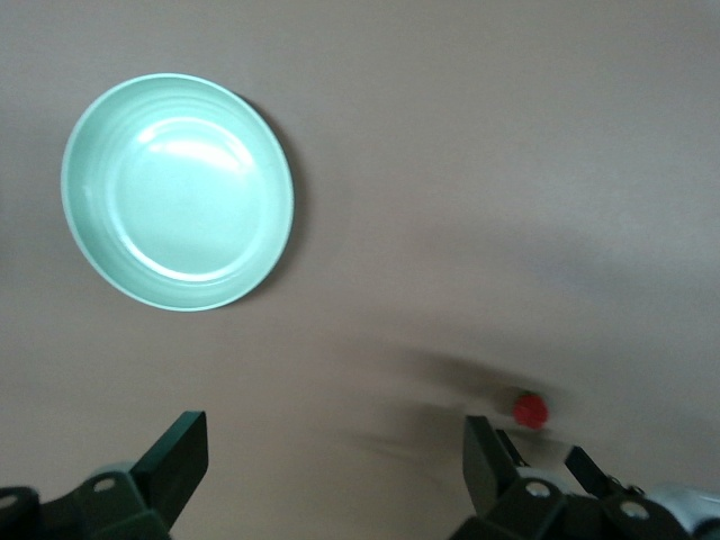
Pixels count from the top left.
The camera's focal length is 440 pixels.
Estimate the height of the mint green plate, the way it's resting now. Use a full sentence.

In this pose, the height of the mint green plate is 22 millimetres.

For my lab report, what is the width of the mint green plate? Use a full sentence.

Width-wise, the mint green plate comes in at 199 millimetres.

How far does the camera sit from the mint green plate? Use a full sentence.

The mint green plate appears at a camera distance of 384 millimetres.

